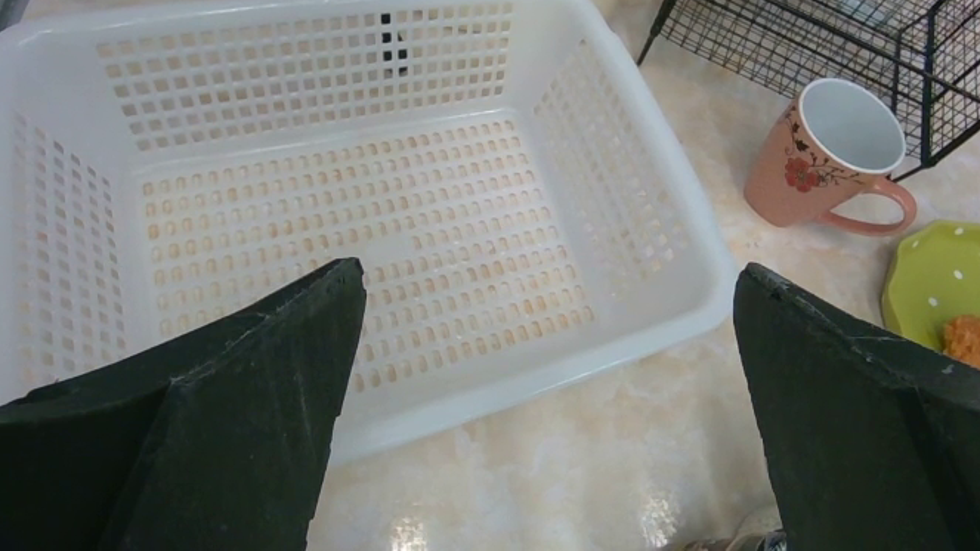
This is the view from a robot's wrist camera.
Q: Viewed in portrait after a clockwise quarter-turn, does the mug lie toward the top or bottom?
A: bottom
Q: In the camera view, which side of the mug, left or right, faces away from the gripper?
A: right
